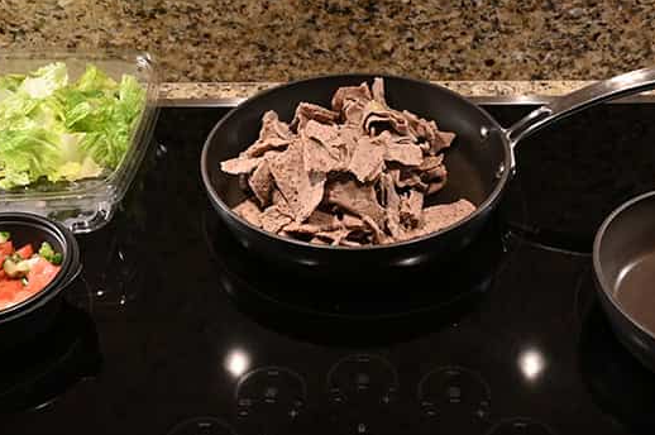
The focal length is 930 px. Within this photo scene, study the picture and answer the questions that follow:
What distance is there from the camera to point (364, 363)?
3.24ft

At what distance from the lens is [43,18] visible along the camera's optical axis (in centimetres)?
136

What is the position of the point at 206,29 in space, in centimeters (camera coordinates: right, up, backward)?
(-18, 27, -135)

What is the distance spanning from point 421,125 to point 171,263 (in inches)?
14.2

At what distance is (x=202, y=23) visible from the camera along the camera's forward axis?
135 cm

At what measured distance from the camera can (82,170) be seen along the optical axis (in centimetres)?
121

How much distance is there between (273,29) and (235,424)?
24.8 inches

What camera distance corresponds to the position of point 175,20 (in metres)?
1.35

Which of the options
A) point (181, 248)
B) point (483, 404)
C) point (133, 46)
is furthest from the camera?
point (133, 46)

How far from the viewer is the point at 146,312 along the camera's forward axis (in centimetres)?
108

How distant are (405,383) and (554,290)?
0.23m

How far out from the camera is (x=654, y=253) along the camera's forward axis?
1074 millimetres

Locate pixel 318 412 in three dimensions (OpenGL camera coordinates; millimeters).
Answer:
(-9, -193, -936)

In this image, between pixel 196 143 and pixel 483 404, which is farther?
pixel 196 143

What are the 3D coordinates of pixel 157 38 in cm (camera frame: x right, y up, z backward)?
(-25, 26, -137)

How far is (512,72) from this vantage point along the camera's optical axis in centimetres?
137

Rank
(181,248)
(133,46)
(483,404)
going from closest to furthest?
(483,404), (181,248), (133,46)

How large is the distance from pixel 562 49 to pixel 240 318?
24.9 inches

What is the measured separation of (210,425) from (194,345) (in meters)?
0.12

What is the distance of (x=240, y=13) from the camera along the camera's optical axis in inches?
52.5

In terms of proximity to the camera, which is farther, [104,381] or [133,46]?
[133,46]

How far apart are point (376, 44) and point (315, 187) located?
35 cm

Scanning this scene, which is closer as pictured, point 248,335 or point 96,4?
point 248,335
